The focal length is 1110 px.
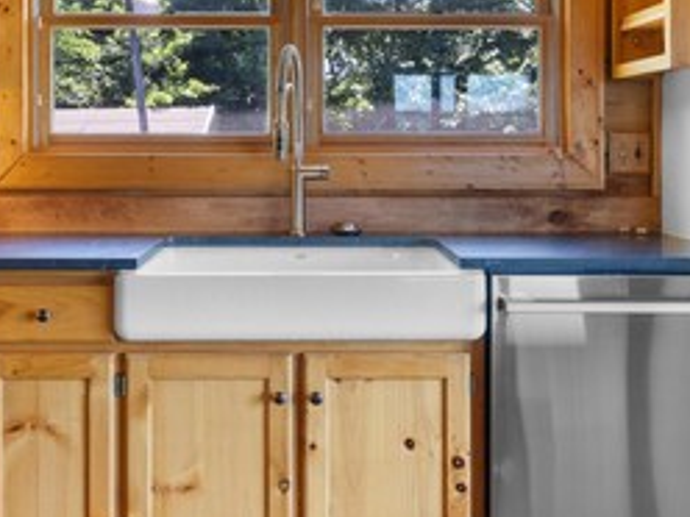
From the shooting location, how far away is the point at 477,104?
3.46 m

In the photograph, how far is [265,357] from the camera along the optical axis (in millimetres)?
2771

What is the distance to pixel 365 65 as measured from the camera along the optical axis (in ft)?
11.2

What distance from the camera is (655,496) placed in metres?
2.83

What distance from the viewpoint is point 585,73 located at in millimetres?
3395

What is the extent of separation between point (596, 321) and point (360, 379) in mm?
591

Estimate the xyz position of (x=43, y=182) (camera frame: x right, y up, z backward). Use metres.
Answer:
(-0.91, 0.23, -3.31)

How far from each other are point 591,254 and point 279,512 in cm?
101

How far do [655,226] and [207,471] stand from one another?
1.57 metres

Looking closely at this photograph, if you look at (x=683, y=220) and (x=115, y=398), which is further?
(x=683, y=220)

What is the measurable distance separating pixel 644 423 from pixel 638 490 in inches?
6.5

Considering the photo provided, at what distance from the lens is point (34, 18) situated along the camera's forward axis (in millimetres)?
3314

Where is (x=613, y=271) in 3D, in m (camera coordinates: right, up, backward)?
(0.64, -0.02, -2.73)

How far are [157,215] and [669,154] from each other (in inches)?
60.7

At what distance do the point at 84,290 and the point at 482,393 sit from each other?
1.02 meters

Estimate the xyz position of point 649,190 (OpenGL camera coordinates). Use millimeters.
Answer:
(925, 213, -3447)

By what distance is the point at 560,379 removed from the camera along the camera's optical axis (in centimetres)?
279

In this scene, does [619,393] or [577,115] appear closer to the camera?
[619,393]

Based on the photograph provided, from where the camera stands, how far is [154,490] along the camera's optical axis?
9.19 feet

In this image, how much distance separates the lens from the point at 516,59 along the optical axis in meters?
3.46
